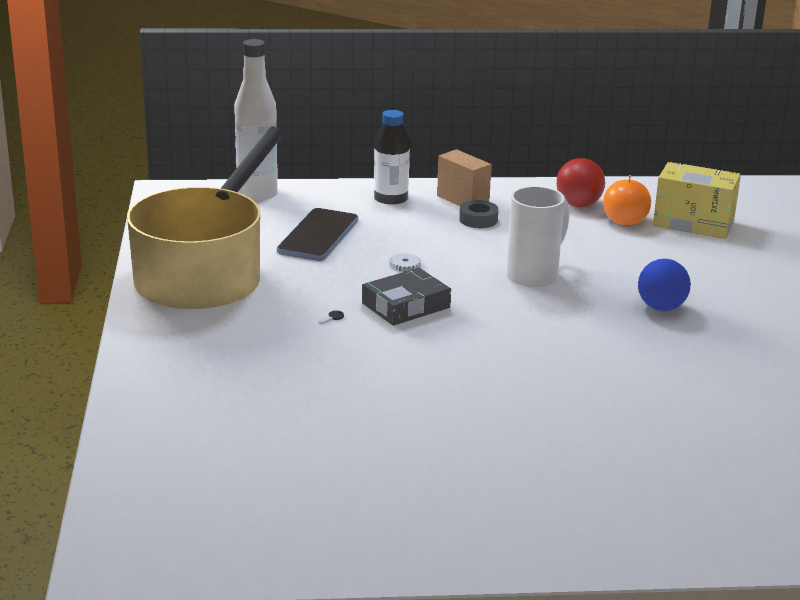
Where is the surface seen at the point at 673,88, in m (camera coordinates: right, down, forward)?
(0.473, -0.366, 2.535)

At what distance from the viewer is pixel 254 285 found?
190.0 centimetres

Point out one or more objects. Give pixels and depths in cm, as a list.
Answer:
- ball (581, 182): 211.2 cm

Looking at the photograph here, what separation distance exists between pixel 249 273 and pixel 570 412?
1.549 feet

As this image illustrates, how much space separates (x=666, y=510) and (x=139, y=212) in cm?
81.1

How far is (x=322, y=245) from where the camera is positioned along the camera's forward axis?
2.005m

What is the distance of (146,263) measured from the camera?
1.843m

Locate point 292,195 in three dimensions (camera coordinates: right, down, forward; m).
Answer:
(-0.159, -0.155, 2.170)

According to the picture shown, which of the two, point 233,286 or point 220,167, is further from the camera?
point 220,167

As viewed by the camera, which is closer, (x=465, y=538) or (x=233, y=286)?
(x=465, y=538)

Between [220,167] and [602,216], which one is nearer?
[602,216]

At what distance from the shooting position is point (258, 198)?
84.63 inches

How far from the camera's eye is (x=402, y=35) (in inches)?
96.61

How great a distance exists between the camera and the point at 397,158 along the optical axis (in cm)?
211.7

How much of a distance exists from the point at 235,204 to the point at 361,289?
0.207m

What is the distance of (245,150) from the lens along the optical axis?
2.117 m

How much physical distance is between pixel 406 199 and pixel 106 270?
1.561 m

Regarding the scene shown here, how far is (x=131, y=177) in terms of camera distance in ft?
13.260
